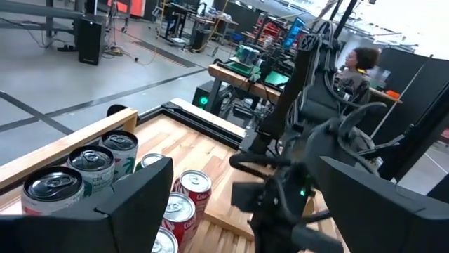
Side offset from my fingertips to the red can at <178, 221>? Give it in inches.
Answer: 3.0 in to the left
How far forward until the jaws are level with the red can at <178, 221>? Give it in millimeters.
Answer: 150 mm
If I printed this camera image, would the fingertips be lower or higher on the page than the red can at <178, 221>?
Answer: higher
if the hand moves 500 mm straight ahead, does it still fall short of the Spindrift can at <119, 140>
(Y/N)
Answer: N
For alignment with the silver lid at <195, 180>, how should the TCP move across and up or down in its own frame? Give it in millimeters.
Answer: 64 mm to the left, 163 mm down
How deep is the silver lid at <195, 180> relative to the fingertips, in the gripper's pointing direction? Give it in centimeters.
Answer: 24.2 cm
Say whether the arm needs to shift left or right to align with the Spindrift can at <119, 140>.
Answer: left
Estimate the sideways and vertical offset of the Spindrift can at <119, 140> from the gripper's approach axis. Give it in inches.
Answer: 7.1 in to the left, 3.4 in down
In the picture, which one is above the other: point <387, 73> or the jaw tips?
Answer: point <387, 73>
